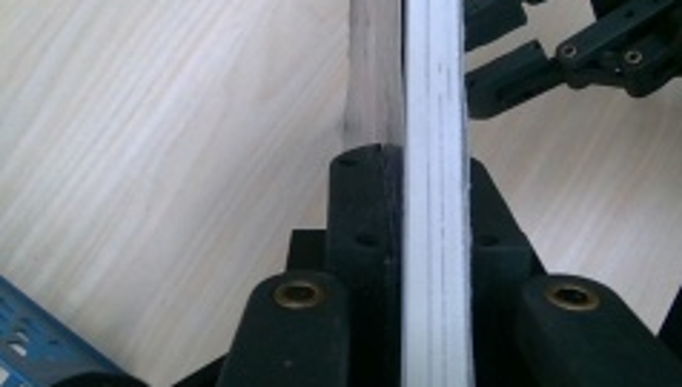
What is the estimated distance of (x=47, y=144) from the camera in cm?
34.0

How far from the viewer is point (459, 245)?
7.3cm

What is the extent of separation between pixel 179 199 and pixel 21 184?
0.281 ft

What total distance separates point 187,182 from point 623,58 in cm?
22.1

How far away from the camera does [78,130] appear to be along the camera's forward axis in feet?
1.122

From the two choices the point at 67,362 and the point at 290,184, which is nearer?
the point at 67,362

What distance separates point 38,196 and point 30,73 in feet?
0.237

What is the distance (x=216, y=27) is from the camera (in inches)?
13.99

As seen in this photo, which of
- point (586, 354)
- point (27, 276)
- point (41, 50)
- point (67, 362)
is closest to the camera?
point (586, 354)

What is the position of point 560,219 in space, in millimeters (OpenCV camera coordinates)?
(117, 14, 331)

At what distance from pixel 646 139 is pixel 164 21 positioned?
280mm

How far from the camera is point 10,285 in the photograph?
1.054ft

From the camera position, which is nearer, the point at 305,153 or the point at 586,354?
the point at 586,354

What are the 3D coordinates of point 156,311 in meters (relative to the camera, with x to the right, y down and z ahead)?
(-0.094, 0.060, 0.321)

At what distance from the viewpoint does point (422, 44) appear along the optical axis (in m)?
0.076

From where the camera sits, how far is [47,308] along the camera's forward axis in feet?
1.056

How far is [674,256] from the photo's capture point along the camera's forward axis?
32.7 cm

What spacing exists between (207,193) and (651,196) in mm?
239

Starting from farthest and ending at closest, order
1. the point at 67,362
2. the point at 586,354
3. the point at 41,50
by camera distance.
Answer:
the point at 41,50, the point at 67,362, the point at 586,354

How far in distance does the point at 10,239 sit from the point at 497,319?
31.4 cm

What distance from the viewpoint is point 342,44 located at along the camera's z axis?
1.159 ft

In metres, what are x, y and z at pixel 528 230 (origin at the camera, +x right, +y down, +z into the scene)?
(0.100, 0.020, 0.329)
